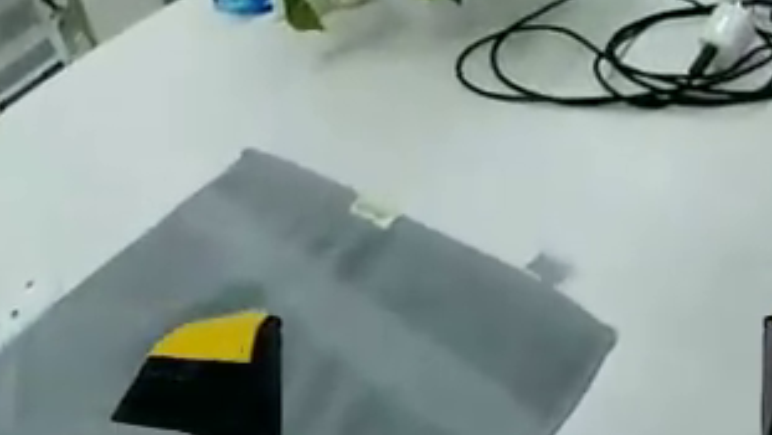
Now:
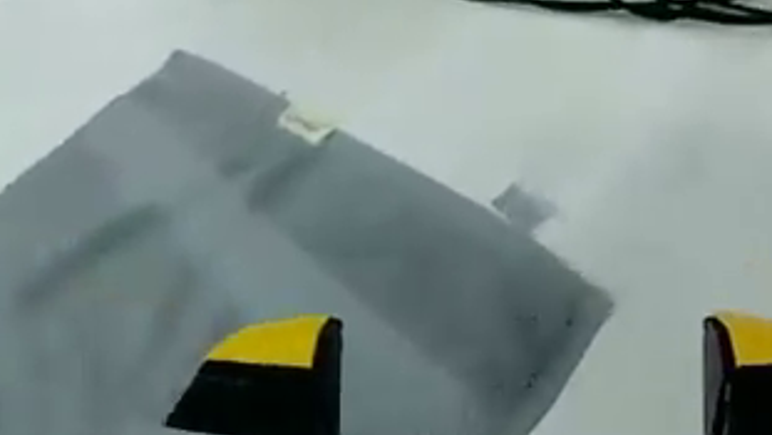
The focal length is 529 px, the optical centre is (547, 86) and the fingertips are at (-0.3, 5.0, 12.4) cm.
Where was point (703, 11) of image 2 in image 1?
[689, 98]
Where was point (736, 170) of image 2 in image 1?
[716, 230]
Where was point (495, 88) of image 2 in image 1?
[522, 176]
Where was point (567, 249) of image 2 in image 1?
[584, 298]
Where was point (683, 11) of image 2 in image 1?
[672, 99]
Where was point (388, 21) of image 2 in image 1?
[428, 119]
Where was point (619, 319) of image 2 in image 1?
[623, 351]
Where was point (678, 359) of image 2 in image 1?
[671, 390]
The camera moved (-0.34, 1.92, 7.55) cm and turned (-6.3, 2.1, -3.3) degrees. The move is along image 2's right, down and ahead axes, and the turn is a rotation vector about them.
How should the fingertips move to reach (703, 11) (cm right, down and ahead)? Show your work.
Same point in image 1: (689, 98)
Lens distortion: too large to triangulate
Depth by eye ≈ 33.3 cm
Right of the camera ≈ 10.2 cm
Down from the camera ≈ -4.9 cm
Offset = (right, down, depth) − fingertips = (10.2, -4.9, 33.3) − (-0.3, 5.0, 12.4) = (10.5, -9.9, 20.9) cm
Would closing now pinch that exact spot? no
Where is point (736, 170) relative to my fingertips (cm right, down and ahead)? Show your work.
Same point in image 1: (716, 230)
Lens distortion: small
Without the rotation = (716, 230) rotated by (6.3, -2.1, 3.3) degrees = (684, 176)
Disparity in x = 684 − 736 = -52 px
Pixels from centre = 684 − 547 = 137 px
Depth = (focal length × move right − pixels from centre × move ahead) ÷ disparity = (529 × (-0.34) − 137 × 7.55) ÷ (-52) = (-179.86 − 1034.35) ÷ (-52) = -1214.21 ÷ (-52) = 23.4 cm
Right of the camera ≈ 8.8 cm
Down from the camera ≈ 3.9 cm
Offset = (right, down, depth) − fingertips = (8.8, 3.9, 23.4) − (-0.3, 5.0, 12.4) = (9.1, -1.1, 11.0) cm
Would closing now pinch that exact spot? no
